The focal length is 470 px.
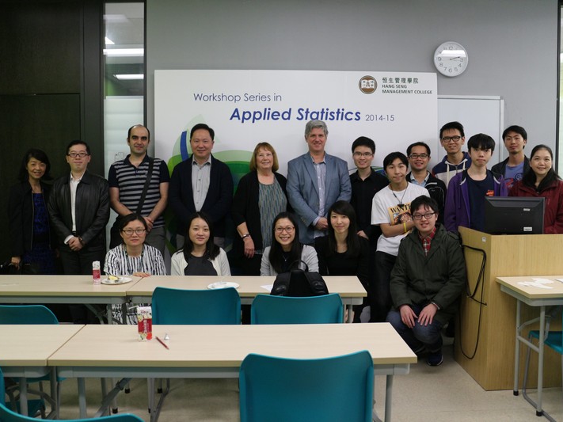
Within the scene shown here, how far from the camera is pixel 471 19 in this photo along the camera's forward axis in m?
4.77

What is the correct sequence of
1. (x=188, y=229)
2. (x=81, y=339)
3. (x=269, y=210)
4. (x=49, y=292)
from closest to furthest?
(x=81, y=339)
(x=49, y=292)
(x=188, y=229)
(x=269, y=210)

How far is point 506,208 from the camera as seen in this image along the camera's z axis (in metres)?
3.11

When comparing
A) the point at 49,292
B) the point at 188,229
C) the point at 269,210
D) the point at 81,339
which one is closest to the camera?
the point at 81,339

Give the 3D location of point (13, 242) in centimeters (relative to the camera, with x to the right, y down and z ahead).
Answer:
(-241, 28, 425)

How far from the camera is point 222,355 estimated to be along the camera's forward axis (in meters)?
1.80

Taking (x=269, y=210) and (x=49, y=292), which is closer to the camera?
(x=49, y=292)

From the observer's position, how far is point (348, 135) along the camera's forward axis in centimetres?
467

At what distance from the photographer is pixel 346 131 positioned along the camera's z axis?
4663 mm

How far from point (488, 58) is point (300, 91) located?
1.96m

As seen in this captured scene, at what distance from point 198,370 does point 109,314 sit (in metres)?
1.34

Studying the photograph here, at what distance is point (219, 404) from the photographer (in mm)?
2903

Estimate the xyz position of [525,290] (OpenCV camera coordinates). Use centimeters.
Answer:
(143, 47, 275)

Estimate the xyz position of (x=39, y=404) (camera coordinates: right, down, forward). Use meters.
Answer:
(-1.05, 0.84, 2.05)

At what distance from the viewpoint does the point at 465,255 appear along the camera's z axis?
348 cm

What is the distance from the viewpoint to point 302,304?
92.8 inches

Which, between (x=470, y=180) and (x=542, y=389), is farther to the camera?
(x=470, y=180)

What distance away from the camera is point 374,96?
15.3 ft

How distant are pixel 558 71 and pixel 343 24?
229 centimetres

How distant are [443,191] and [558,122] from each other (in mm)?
1783

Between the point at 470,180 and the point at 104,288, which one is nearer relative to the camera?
the point at 104,288

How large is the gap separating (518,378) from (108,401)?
8.38 ft

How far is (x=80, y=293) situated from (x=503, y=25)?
4.63 m
